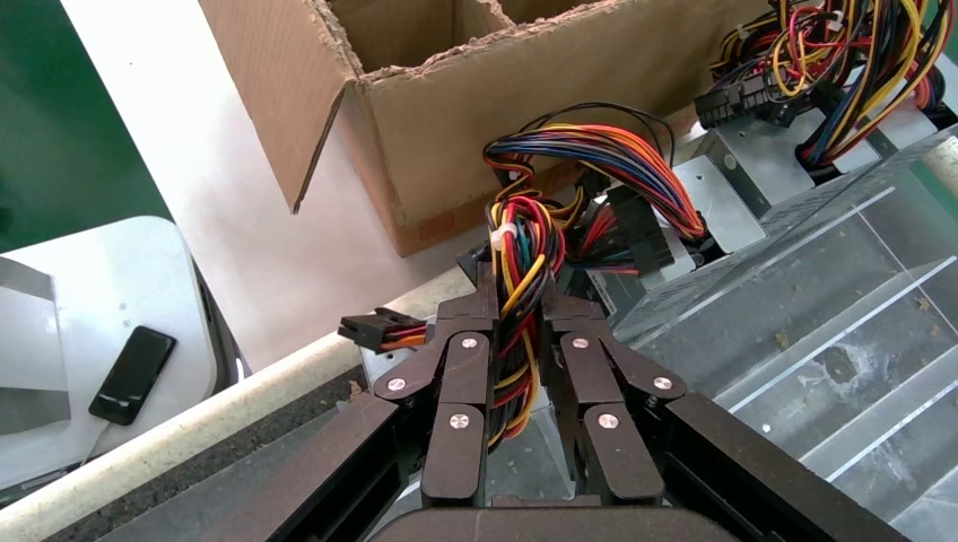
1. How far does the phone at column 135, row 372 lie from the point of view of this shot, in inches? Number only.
35.8
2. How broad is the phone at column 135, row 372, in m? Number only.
0.085
